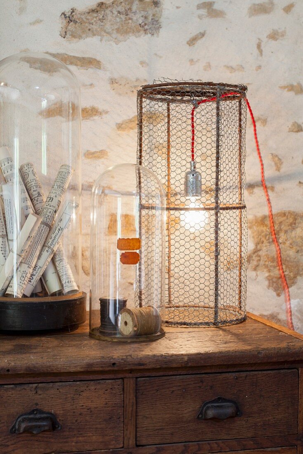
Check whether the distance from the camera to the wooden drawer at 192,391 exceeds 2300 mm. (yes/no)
No

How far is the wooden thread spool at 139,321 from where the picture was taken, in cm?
153.6 cm

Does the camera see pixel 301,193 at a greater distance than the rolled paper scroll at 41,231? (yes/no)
Yes

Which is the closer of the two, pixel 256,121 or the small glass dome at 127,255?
The small glass dome at 127,255

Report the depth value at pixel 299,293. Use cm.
201.7 cm

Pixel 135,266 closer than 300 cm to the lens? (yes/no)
Yes

